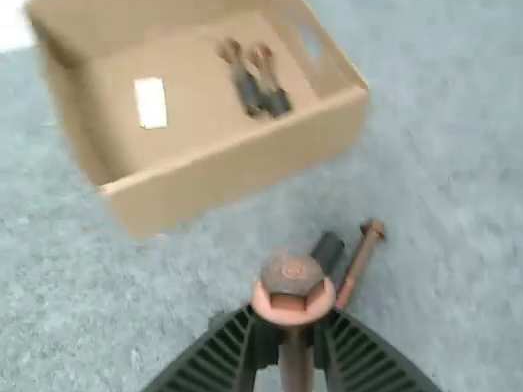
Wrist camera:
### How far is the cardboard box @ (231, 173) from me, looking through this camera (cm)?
Maybe 31 centimetres.

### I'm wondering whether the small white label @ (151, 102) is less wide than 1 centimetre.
No.

